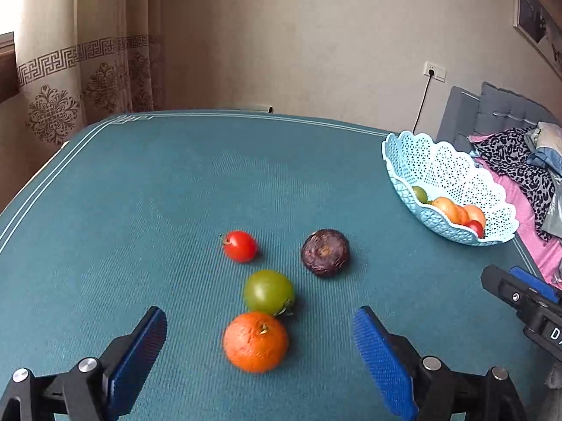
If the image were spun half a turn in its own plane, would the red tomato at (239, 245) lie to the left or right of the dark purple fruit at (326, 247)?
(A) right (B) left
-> (A) right
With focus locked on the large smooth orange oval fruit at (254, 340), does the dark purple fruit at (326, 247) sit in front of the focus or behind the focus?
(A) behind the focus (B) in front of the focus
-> (A) behind the focus
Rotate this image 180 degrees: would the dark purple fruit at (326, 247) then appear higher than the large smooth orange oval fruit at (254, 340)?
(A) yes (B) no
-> (B) no
